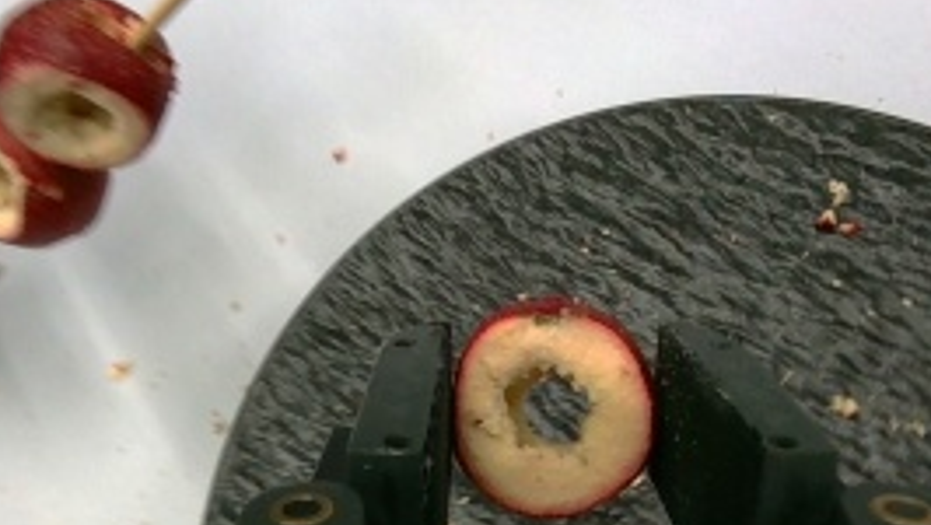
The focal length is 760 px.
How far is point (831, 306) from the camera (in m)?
0.16
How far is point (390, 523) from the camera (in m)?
0.07
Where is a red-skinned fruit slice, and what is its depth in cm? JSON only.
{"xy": [547, 341], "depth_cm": 10.2}
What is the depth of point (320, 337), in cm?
18.5
